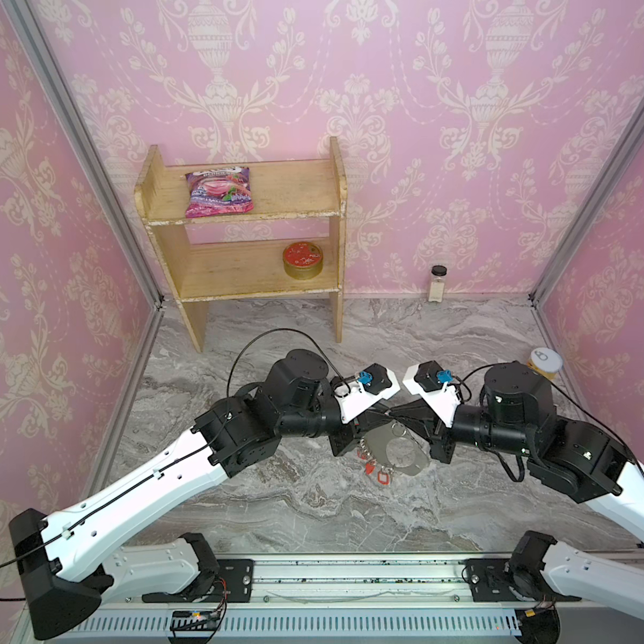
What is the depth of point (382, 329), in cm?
115.2
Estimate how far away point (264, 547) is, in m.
0.788
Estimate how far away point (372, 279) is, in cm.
123.3
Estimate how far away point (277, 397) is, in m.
0.480
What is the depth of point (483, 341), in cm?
113.0
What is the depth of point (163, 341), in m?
1.131
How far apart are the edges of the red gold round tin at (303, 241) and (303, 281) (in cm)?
10.5
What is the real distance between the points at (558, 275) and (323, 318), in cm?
70.7
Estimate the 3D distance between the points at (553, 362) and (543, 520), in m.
0.385
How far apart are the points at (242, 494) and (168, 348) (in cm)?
47.6
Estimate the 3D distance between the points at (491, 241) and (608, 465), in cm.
79.8
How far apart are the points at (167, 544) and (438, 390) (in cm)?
47.2
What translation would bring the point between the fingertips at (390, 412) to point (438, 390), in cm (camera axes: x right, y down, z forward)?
4.4, -5.0, -11.1
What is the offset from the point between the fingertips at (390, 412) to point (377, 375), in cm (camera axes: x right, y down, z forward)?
-3.6, -7.0, -11.5
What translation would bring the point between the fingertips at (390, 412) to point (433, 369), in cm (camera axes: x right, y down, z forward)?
3.8, -7.8, -11.0
